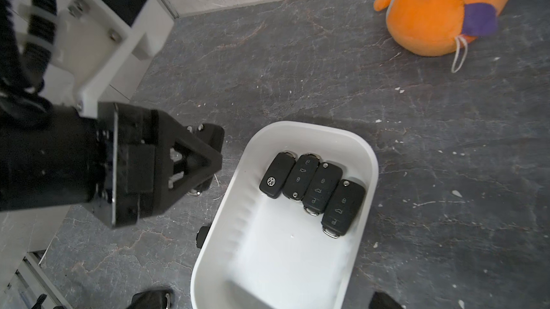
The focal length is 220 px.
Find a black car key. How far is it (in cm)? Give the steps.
Position in the image: (342, 207)
Endpoints: (328, 234), (355, 182)
Apparent size = √((355 - 328)² + (234 - 182)²) = 59 px
Physical size ≈ 6.9 cm
Depth = focal length × physical size / apparent size = 220 × 6.9 / 59 = 25.7 cm
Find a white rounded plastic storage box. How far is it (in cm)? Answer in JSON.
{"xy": [271, 274], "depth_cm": 28.4}
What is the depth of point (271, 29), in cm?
45.8
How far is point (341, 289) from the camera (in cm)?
19.4
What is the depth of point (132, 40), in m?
0.139
